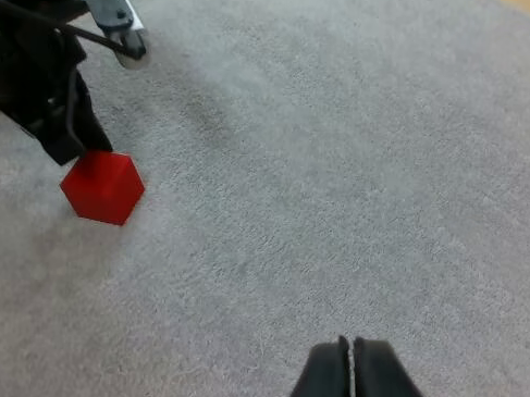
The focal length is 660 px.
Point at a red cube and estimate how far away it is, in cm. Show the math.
Location: (102, 187)
Edges: (84, 216), (122, 154)
Size in the image = √((122 - 84)² + (216 - 154)²) = 73 px
Physical size ≈ 5.7 cm
Depth = focal length × physical size / size in the image = 660 × 5.7 / 73 = 51.5 cm
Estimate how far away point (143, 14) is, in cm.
68.5
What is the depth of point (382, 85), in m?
0.590
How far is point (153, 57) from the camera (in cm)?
64.1
